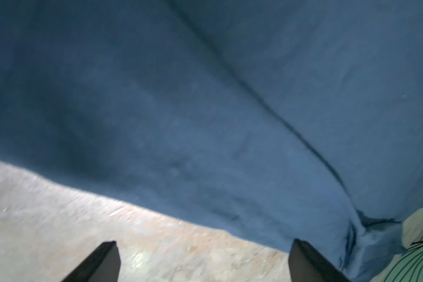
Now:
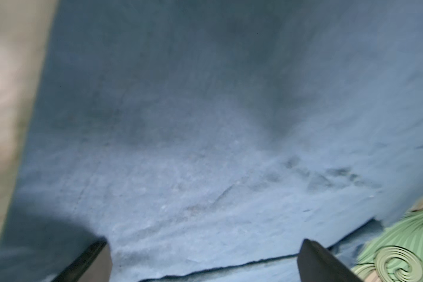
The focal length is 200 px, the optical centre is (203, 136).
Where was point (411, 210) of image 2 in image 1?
[417, 241]
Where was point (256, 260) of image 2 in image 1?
out of view
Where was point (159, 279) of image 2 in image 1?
out of view
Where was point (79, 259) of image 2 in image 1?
on the gripper
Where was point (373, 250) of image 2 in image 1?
out of view
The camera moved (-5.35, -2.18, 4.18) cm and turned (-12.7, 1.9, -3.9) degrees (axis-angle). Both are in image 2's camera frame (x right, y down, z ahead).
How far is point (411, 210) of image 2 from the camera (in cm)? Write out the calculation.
In image 1: (417, 241)
Lens distortion: small, but non-square pixels can throw off triangulation
Depth ≈ 61.4 cm
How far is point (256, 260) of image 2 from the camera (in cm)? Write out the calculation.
In image 1: out of view, so can't triangulate
Depth ≈ 22.2 cm
